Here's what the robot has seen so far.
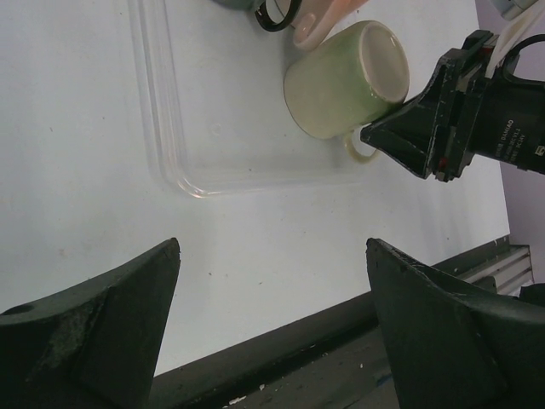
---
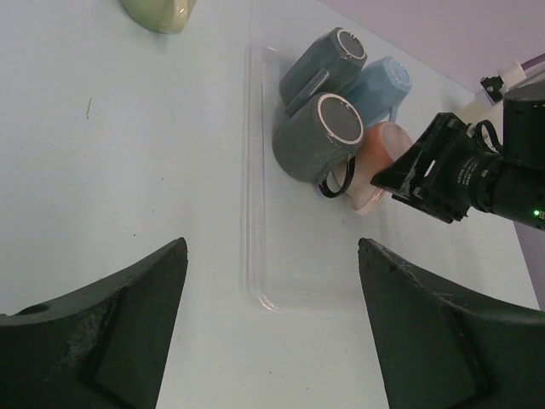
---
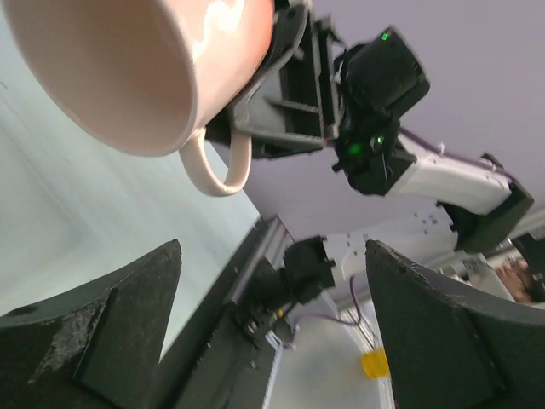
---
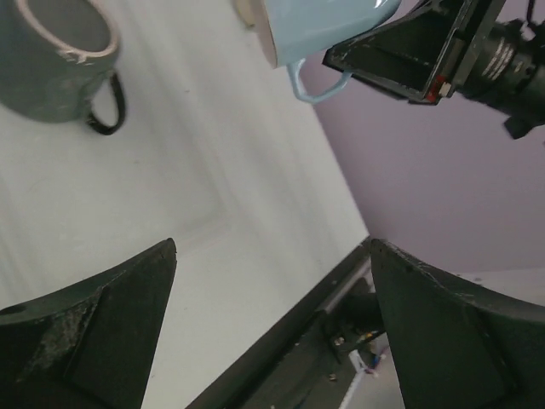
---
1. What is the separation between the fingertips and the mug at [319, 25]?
I'd put it at 17.2 cm.
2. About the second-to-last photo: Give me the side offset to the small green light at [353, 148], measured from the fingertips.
Estimate: 8.3 cm right.
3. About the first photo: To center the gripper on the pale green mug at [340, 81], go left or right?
For the pale green mug at [340, 81], it's right.
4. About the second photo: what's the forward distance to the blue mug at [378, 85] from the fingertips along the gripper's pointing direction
About 34.7 cm.
